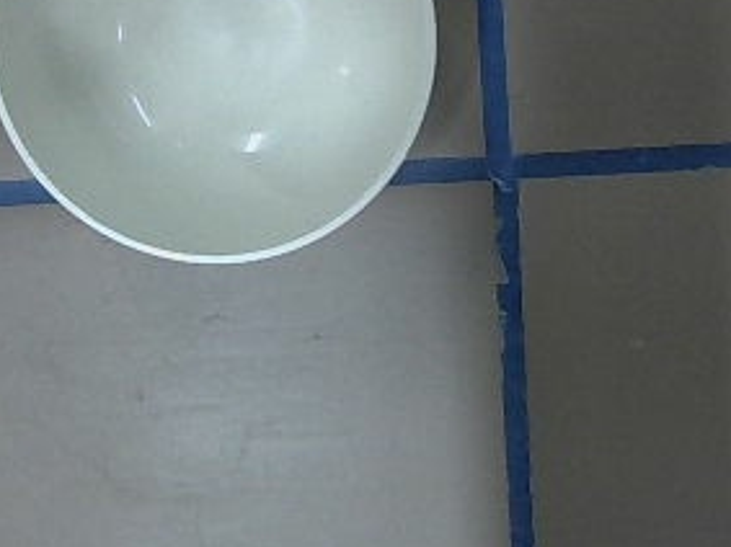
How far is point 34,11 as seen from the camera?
0.423 m

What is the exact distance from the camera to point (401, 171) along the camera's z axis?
47.6cm

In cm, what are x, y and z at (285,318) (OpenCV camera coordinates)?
(-3.2, 1.8, 48.9)

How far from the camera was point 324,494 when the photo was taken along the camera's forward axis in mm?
501

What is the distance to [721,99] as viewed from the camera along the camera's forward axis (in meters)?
0.461

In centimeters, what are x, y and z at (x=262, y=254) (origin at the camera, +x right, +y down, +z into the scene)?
(-3.6, -0.7, 41.8)

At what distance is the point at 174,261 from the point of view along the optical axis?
1.608 ft

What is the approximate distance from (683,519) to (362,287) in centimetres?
16.3

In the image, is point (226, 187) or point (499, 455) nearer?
point (226, 187)

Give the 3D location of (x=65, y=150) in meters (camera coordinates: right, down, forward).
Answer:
(-0.108, -0.044, 0.435)

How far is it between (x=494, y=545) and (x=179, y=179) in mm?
198

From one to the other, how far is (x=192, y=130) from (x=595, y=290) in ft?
0.568

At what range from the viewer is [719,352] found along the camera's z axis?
0.480m

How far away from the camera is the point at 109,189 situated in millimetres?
439

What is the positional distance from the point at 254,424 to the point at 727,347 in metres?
0.194

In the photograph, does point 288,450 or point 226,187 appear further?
point 288,450

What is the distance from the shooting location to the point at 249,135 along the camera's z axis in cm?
47.6

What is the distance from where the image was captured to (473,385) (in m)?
0.489

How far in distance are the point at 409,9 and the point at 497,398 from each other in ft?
0.548

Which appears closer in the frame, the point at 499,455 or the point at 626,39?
the point at 626,39

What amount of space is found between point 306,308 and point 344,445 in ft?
0.194
